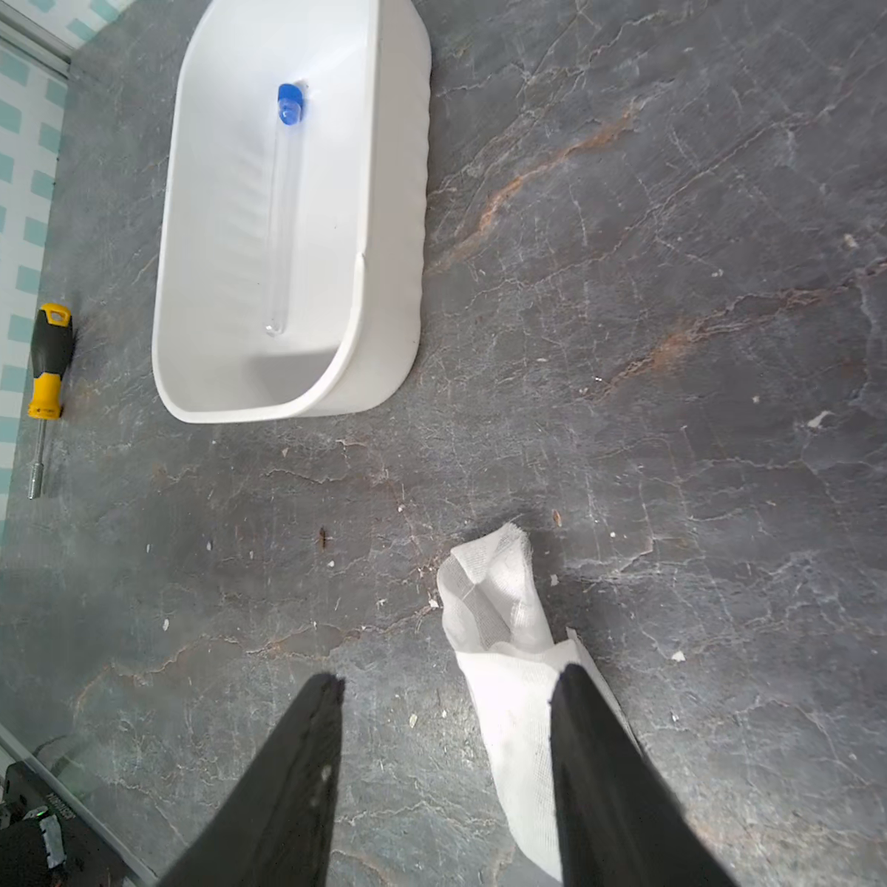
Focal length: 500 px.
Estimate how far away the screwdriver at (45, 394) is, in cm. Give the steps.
Physical size ~ 18.5 cm
Opposite edges: (33, 498), (57, 303)
Size in the image = sqrt((57 - 33)**2 + (498 - 303)**2) = 196 px
Distance = focal length * physical size / size in the image = 500 * 18.5 / 196 = 47.2 cm
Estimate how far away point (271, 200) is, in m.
0.344
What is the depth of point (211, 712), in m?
0.330
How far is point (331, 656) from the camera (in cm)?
28.1
